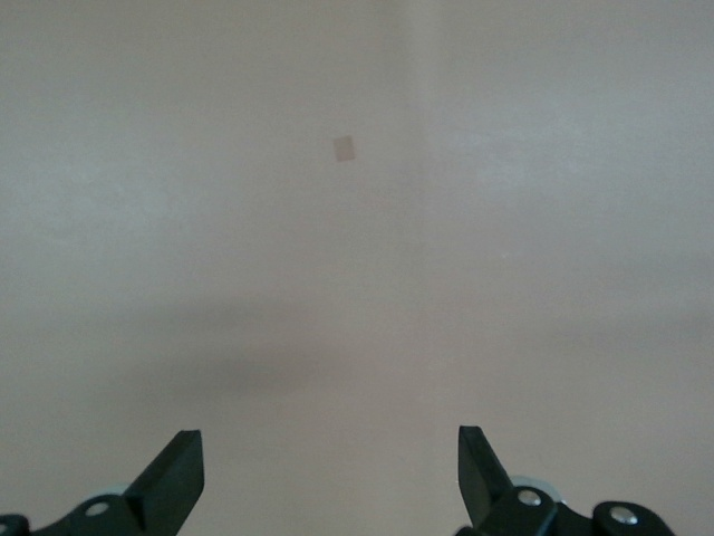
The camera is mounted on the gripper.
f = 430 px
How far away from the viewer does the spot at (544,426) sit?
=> 0.581 metres
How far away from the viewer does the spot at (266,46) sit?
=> 0.519 metres
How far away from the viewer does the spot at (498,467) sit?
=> 0.121 metres
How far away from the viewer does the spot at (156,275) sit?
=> 0.560 metres
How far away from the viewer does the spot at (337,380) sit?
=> 0.577 metres
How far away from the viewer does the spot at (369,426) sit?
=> 0.585 metres
